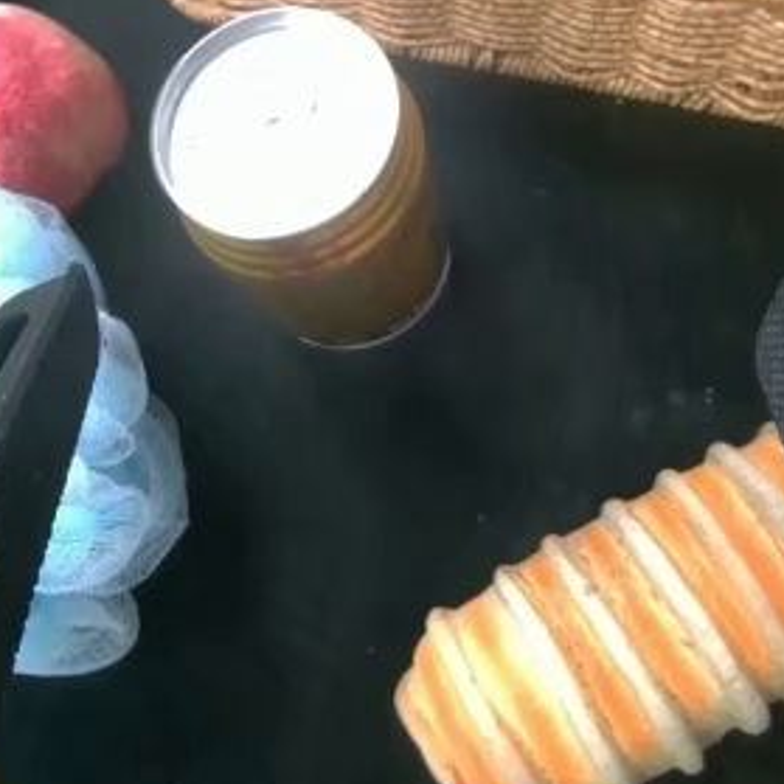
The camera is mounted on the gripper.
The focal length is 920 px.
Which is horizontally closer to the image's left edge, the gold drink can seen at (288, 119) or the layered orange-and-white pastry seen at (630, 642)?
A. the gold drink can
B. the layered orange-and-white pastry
A
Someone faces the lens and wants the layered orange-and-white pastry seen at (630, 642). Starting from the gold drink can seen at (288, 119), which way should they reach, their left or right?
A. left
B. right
A
